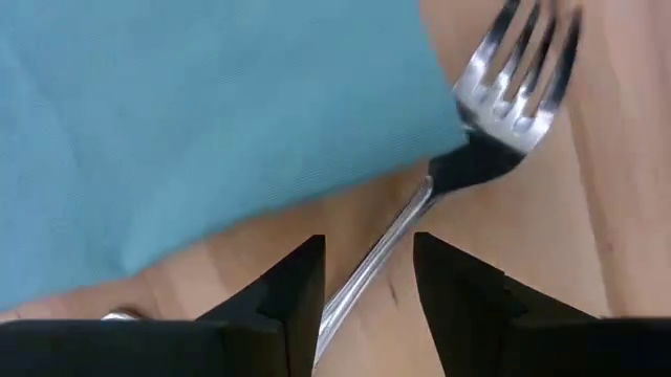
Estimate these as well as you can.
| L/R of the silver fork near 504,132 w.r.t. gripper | right |
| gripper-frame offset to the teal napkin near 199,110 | left by 54 mm, up by 43 mm and forward by 13 mm |
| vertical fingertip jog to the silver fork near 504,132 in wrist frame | up by 37 mm |
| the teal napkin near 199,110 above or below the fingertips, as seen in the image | above |
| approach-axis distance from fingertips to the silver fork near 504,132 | 7 mm |
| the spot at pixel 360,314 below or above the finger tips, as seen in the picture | below |
